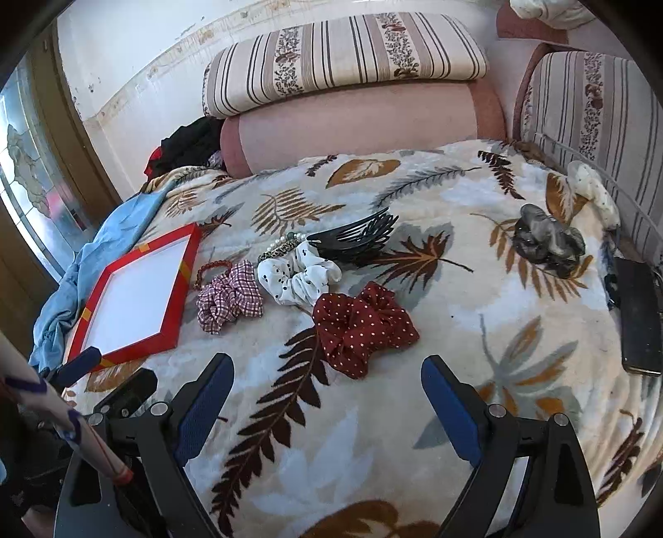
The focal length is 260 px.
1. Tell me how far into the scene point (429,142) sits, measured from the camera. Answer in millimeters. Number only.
516
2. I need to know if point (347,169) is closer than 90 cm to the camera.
Yes.
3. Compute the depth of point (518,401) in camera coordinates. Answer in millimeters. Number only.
141
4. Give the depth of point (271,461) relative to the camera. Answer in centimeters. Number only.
16.1
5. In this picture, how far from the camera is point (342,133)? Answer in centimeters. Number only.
54.5
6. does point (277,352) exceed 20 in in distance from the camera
No.
